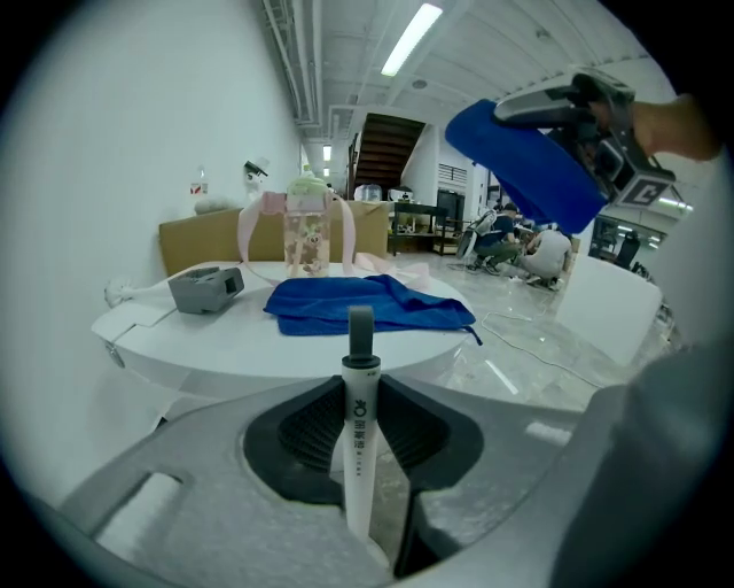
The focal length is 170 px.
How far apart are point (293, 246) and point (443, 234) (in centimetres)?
336.6

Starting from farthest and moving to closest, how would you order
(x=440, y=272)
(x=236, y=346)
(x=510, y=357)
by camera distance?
(x=440, y=272), (x=510, y=357), (x=236, y=346)

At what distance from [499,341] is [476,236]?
5.613 ft

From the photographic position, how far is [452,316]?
225 mm

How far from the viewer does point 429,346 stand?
17.7 cm

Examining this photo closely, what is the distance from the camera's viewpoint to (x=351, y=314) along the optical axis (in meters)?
0.095

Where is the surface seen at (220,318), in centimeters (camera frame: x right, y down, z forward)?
(-18.9, 3.8, 19.4)

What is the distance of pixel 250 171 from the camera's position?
1.035m

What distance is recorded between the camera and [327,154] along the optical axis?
3.751m

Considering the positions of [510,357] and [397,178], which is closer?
[510,357]

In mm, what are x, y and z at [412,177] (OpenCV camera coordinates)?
(1249, -2779, 3723)

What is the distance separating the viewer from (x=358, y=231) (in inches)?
20.48

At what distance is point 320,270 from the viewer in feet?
0.983

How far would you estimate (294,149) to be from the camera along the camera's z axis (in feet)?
8.476

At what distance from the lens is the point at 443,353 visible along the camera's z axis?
0.169 meters

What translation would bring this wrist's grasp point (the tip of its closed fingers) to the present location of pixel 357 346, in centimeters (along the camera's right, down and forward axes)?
(-1.0, -2.2, -1.4)

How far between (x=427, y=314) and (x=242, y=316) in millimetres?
250

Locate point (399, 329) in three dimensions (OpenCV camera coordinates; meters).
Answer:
(0.046, 0.046, 0.201)

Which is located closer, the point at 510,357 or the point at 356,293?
the point at 356,293

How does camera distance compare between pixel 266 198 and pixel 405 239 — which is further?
pixel 405 239

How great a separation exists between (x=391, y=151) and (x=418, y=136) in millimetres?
703

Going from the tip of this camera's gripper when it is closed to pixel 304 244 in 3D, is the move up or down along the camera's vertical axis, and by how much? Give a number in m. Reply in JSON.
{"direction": "up", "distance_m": 0.130}

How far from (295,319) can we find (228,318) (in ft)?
0.312

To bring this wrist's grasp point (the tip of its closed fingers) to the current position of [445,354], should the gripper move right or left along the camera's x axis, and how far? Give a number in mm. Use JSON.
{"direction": "right", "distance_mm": 84}

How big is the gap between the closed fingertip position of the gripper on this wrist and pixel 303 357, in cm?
7.7

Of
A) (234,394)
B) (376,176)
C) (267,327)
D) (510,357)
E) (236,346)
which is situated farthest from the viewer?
(376,176)

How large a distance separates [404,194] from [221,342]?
4440 millimetres
